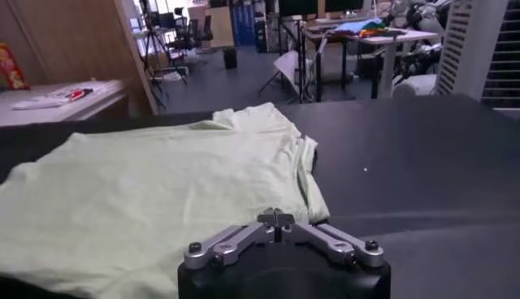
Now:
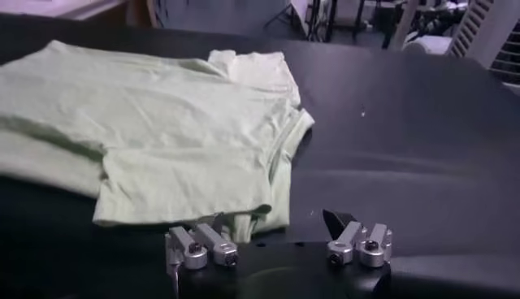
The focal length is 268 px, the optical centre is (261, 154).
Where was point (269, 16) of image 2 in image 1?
[261, 84]
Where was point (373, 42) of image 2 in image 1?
[362, 89]
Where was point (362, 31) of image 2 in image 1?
[350, 82]
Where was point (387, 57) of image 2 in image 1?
[377, 106]
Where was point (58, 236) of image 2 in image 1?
out of view
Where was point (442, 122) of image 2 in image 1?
[451, 162]
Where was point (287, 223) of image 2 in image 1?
out of view
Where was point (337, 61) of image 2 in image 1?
[329, 117]
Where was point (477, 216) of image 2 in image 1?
out of view
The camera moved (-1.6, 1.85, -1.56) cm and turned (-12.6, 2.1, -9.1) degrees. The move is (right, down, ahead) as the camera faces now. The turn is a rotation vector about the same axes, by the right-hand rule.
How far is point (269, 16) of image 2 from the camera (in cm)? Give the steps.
Same point in image 1: (261, 84)
Lens distortion: small
Corrected for the turn = (261, 84) rotated by (12.6, -2.1, 9.1) degrees = (268, 16)
Shift in x = 268 - 269 = -1 px, too small to triangulate
Estimated depth ≈ 368.3 cm
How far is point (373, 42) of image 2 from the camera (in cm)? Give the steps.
Same point in image 1: (362, 89)
Lens distortion: small
Corrected for the turn = (362, 89) rotated by (12.6, -2.1, 9.1) degrees = (372, 41)
Shift in x = 372 - 373 = -1 px, too small to triangulate
Estimated depth ≈ 308.1 cm
